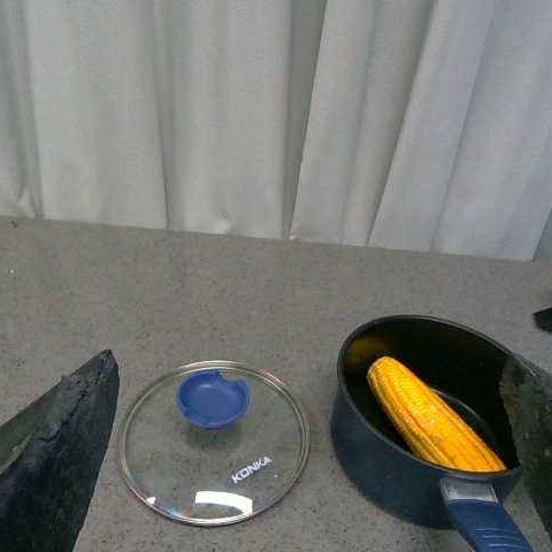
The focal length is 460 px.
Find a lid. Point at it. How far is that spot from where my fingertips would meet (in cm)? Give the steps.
Where the fingertips would meet: pixel (310, 367), depth ≈ 10.2 cm
Lid: pixel (214, 437), depth ≈ 40.9 cm
Forward = object depth - fingertip depth = 40.9 - 10.2 = 30.7 cm
Right of the fingertips ≈ -5.4 cm
Down from the fingertips ≈ 11.9 cm
Straight-line distance = √(forward² + right² + down²) = √(30.7² + (-5.4)² + 11.9²) = 33.4 cm
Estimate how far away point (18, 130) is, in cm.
67.8
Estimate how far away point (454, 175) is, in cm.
66.8
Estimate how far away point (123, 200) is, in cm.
71.1
